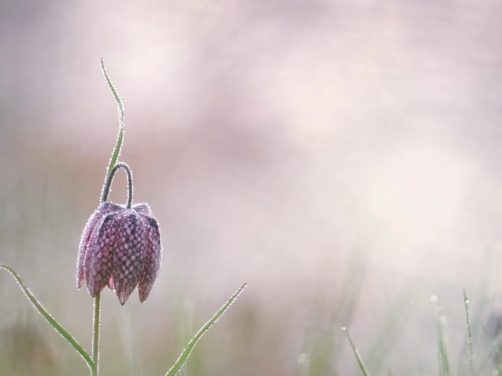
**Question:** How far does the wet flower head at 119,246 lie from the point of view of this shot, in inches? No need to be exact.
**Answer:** 14

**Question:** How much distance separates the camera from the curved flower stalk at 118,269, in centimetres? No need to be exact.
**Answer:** 36

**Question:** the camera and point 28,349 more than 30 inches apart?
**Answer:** No

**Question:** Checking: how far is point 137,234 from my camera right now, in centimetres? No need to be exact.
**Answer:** 36

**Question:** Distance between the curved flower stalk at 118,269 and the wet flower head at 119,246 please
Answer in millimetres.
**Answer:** 9

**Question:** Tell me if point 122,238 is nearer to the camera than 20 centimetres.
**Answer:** No

